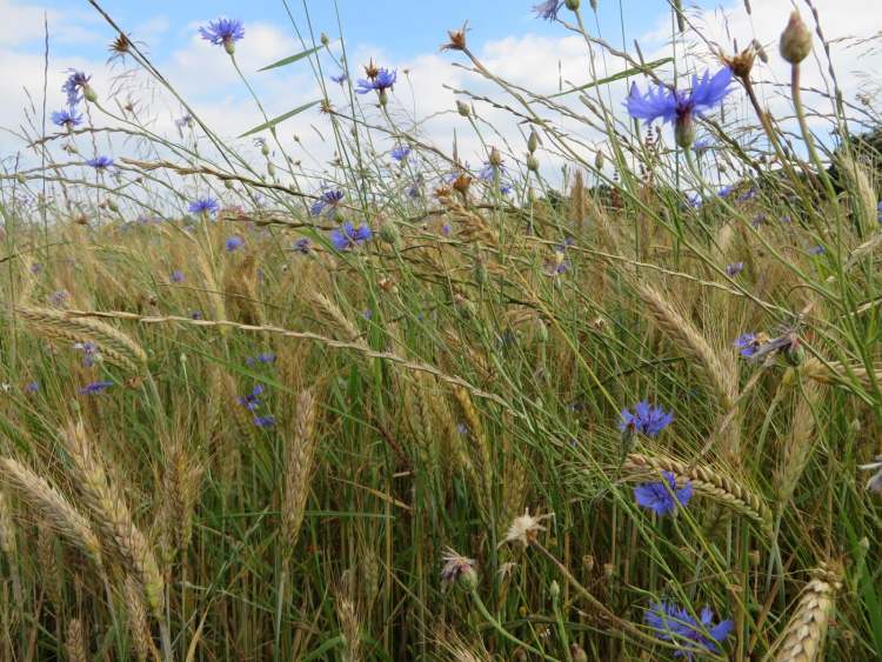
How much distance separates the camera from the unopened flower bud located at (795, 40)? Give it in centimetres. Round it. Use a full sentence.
The z-distance from the camera to the unopened flower bud located at (795, 40) is 37 cm.
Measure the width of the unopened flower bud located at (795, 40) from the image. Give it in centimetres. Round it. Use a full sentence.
The width of the unopened flower bud located at (795, 40) is 1 cm.
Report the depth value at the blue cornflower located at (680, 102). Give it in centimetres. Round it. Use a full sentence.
From the lens, the blue cornflower located at (680, 102) is about 44 cm away.
